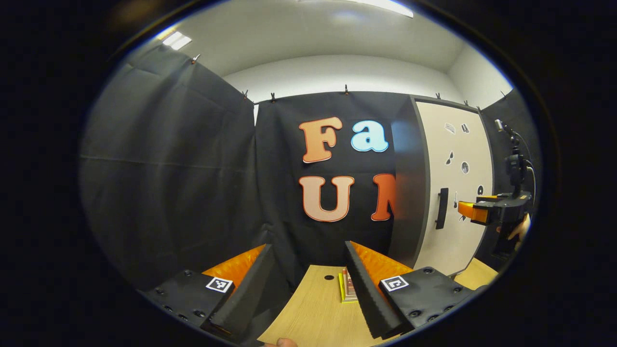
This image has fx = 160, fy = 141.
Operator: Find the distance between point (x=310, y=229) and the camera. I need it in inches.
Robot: 37.9 in
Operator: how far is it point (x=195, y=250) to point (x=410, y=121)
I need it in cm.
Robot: 102.5 cm
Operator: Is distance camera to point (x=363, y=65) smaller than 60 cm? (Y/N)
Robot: N
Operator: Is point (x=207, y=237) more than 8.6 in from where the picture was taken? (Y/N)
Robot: Y
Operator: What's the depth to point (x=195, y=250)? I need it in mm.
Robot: 433 mm
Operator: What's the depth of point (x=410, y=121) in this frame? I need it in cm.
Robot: 45.0 cm
